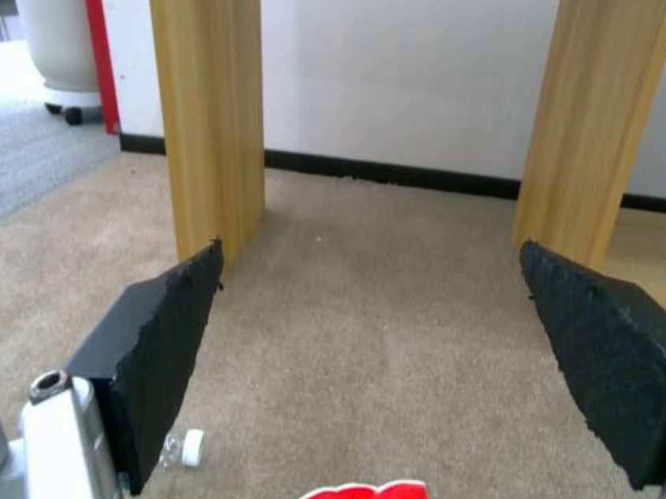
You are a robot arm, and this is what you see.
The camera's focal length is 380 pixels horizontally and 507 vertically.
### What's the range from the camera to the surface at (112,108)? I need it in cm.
The surface at (112,108) appears at a camera distance of 142.4 centimetres.

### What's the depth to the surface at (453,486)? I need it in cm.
From where the picture was taken, the surface at (453,486) is about 46.0 centimetres away.

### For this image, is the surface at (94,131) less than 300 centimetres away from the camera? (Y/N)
Y

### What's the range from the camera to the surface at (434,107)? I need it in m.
Looking through the camera, the surface at (434,107) is about 1.091 metres away.

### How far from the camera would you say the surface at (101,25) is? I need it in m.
The distance from the camera to the surface at (101,25) is 1.326 metres.

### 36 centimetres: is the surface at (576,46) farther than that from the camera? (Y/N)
Y

